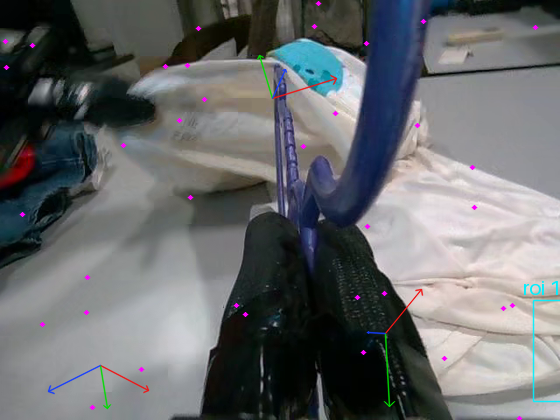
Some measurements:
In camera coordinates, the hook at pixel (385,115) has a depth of 51 mm.
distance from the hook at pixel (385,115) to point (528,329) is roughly 233 mm
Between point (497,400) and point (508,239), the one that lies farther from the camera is point (508,239).
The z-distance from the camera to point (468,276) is 236 mm.
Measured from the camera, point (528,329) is 217 mm away.
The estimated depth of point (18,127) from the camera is 197 mm.
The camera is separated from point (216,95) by 257 mm.
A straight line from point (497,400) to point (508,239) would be 111 mm long.
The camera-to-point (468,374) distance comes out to 200 mm.
